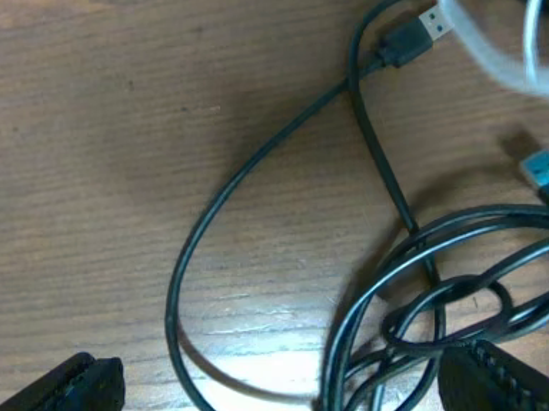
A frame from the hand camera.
Question: How far into the scene is point [395, 160], counting from the camera? Answer in inches. Leave out the unit.
Answer: 7.8

Question: What depth does the camera see point [423, 53] at? Answer in inches. Leave out the unit.
Answer: 7.9

Question: Between point [5, 181] and point [418, 231], how far is it? Answer in inches. Leave out the unit.
Answer: 7.0

